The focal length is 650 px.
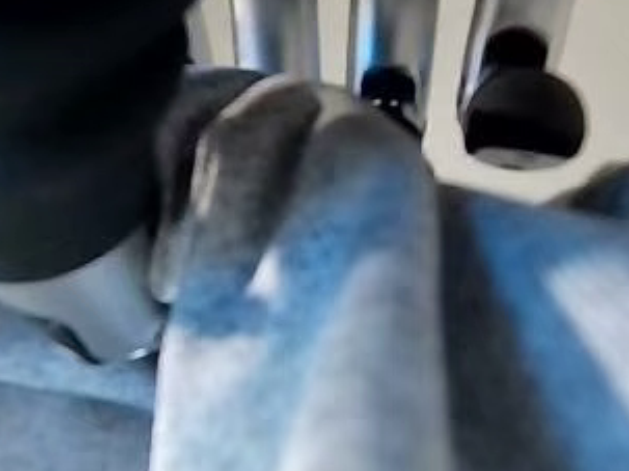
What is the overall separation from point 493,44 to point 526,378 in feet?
0.240

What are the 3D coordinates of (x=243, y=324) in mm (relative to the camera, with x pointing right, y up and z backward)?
(-9, -12, -87)

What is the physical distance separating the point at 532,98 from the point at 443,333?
0.179 ft

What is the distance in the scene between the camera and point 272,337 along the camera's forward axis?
83 millimetres

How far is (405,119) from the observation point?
150mm

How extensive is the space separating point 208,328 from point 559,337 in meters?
0.044

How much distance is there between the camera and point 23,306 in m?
0.090

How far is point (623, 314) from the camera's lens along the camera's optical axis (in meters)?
0.072

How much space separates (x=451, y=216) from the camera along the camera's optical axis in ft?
0.301

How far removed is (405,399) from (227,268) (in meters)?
0.030

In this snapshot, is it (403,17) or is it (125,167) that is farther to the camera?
(403,17)

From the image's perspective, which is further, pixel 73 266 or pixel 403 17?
pixel 403 17

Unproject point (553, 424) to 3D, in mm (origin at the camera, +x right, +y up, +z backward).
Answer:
(25, -20, -71)

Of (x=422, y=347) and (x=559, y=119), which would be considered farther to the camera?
(x=559, y=119)

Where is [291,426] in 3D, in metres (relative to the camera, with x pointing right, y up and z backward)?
(-0.003, -0.022, -0.077)

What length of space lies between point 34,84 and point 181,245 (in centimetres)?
3.4

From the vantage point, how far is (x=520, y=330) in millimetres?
78

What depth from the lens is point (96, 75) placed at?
2.57 inches

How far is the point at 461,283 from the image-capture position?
0.086 meters

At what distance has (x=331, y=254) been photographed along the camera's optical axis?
8.4 centimetres

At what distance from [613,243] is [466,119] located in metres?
0.050
